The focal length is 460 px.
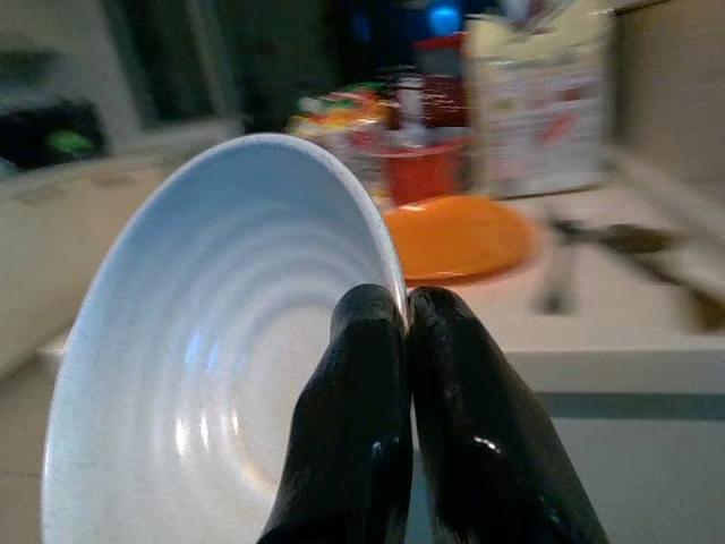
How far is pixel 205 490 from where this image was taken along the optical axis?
0.165m

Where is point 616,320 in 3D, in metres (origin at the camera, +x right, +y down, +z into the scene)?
(0.183, 0.038, 0.326)

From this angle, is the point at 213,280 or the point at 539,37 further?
the point at 539,37

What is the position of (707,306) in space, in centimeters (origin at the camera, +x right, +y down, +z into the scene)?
(24.7, 2.8, 32.4)

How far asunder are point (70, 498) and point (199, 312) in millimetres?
77

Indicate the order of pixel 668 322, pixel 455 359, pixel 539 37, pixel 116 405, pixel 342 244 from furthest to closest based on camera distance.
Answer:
pixel 539 37 → pixel 668 322 → pixel 116 405 → pixel 342 244 → pixel 455 359

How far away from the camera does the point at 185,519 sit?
160mm

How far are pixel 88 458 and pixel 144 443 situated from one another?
0.74 inches

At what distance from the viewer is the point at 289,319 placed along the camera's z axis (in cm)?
17.0

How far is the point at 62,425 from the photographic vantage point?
171mm

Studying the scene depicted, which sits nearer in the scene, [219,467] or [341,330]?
[341,330]

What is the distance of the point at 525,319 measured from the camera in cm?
34.3

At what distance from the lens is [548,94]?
1.939 feet

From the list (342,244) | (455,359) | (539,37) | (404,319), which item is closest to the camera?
(455,359)

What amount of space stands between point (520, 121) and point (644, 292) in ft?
1.116

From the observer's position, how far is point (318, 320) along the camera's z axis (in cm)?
16.0

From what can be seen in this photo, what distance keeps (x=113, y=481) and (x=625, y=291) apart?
0.360m

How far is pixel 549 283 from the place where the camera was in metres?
0.385

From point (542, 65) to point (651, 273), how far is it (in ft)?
1.111

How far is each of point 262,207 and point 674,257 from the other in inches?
15.24

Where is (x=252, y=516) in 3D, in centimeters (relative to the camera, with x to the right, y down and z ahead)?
(-3.7, 8.4, 15.4)

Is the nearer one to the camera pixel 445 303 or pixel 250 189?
pixel 445 303

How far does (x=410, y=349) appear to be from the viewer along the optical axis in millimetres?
85
